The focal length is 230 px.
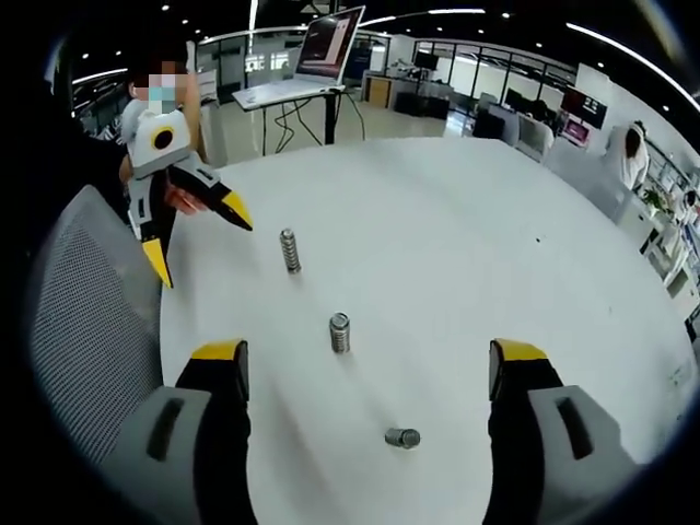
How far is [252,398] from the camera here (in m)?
0.161

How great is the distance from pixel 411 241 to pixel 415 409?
0.785 feet

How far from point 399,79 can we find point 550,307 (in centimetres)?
448.2

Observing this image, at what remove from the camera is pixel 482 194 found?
487mm

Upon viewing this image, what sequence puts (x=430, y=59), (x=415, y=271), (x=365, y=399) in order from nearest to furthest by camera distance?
(x=365, y=399) → (x=415, y=271) → (x=430, y=59)

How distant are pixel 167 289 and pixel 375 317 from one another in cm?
27.4

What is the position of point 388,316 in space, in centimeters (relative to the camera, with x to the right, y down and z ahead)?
(3.3, 6.9, 24.3)

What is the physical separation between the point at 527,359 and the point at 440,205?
407 mm

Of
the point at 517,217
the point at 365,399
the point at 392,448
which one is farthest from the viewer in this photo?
the point at 517,217

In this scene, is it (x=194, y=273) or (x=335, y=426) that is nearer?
(x=335, y=426)

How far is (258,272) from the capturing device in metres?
0.272

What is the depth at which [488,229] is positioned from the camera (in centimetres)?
39.4

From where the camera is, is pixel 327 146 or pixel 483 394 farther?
pixel 327 146

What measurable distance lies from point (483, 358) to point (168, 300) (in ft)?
1.254

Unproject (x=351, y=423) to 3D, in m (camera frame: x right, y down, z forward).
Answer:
(-0.005, 0.143, 0.156)

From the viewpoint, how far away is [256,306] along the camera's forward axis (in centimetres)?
23.6

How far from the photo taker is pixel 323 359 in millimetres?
201

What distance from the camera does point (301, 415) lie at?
15.8cm

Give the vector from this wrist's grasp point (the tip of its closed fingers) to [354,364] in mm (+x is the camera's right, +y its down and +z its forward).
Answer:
(-7, 43, 74)

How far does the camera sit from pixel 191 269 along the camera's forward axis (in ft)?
0.855

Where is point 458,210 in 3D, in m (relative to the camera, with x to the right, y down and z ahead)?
(0.201, -0.085, 0.429)

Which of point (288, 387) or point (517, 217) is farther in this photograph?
point (517, 217)

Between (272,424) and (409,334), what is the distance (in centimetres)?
16.2

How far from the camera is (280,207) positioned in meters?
0.382

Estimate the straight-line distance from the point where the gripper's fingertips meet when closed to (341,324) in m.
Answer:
0.056

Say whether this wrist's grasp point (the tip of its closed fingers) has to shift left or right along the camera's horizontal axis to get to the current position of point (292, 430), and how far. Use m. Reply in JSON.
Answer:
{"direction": "left", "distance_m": 0.059}

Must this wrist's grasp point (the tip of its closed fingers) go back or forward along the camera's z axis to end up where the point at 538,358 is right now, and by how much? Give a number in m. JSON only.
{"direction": "back", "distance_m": 0.061}
